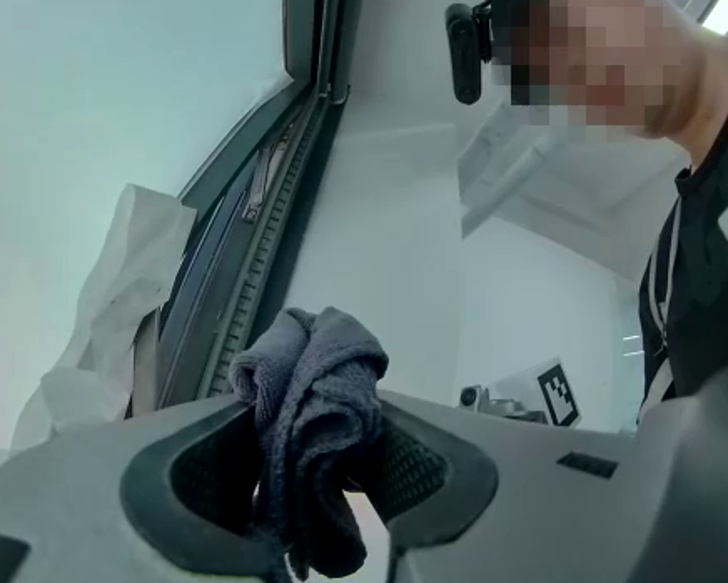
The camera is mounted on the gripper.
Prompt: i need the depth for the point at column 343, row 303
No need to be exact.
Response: Around 34 cm.

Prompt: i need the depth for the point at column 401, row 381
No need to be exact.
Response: Around 33 cm.

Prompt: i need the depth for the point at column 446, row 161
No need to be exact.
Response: Around 48 cm.

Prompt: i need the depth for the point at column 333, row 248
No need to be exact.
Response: Around 36 cm.

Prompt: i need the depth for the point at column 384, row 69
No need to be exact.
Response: Around 45 cm.

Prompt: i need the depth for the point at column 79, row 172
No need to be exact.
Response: Around 11 cm.

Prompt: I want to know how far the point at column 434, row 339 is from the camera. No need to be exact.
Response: Around 35 cm.

